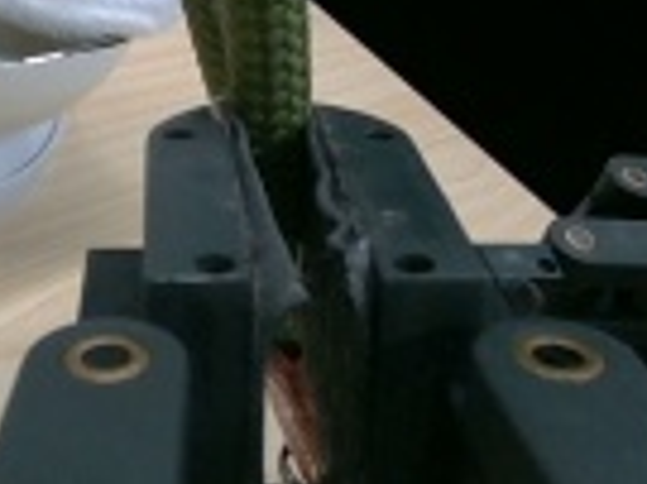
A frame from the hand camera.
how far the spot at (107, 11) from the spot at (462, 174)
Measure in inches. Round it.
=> Roughly 11 in.
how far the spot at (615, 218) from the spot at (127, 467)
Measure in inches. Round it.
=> Roughly 5 in.
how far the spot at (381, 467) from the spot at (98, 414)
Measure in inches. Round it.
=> Roughly 1 in.
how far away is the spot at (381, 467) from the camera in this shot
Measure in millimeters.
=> I'd estimate 86 mm.
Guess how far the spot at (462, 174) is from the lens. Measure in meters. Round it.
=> Estimated at 0.51 m.
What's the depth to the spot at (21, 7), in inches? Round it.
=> It's 9 in away.
